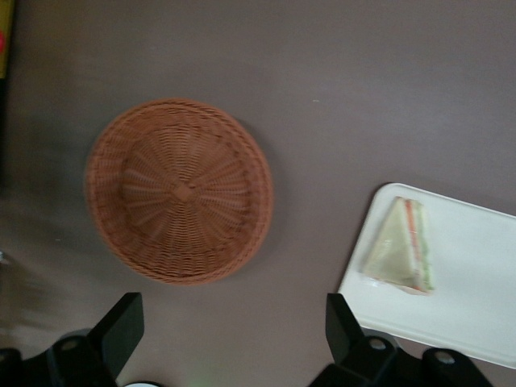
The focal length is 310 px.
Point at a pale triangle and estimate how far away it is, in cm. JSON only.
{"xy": [401, 257], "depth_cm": 51.8}
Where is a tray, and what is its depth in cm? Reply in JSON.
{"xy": [476, 314], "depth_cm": 55.1}
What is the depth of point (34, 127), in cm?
52.3
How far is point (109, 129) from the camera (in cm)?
46.1
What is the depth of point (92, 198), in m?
0.494
